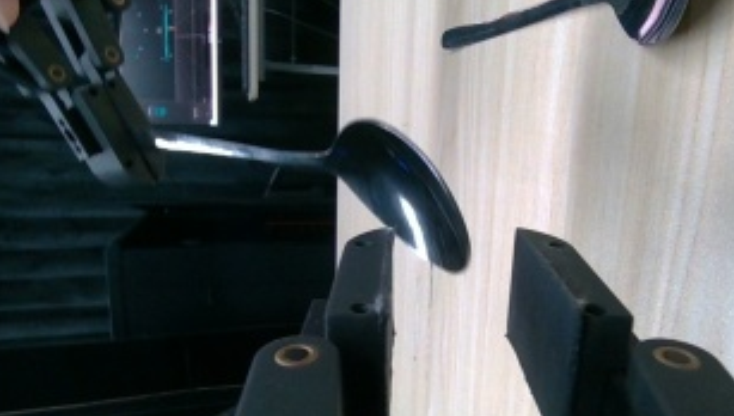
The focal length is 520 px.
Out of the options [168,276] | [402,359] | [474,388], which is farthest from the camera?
[168,276]

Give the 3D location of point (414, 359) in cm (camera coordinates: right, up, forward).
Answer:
(3.3, -10.2, 34.2)

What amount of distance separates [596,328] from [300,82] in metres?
2.310

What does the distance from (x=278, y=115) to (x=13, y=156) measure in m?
1.011

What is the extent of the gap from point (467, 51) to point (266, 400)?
0.227m

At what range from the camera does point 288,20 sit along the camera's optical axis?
7.080 feet

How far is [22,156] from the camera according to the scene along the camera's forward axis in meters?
2.109

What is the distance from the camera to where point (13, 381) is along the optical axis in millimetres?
1398

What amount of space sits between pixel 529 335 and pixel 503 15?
0.551ft

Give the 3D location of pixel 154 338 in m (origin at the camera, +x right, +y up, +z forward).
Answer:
(-0.579, -0.359, 1.450)

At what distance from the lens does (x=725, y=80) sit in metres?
0.114

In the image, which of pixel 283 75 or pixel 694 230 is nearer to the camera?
pixel 694 230

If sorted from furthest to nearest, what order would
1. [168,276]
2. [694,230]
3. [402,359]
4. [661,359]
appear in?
1. [168,276]
2. [402,359]
3. [694,230]
4. [661,359]

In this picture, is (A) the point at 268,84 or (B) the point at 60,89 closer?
(B) the point at 60,89

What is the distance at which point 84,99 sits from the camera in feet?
0.655

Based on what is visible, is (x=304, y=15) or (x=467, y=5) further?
(x=304, y=15)

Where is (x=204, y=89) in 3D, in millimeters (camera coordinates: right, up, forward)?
(-602, 440, 2024)

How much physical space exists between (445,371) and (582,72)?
7.24 inches

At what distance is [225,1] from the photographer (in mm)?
2014

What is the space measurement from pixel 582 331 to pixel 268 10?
2.258 m

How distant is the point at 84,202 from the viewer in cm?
216.0

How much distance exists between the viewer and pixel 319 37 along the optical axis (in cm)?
220.2

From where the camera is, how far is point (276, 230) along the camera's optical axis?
1751 mm
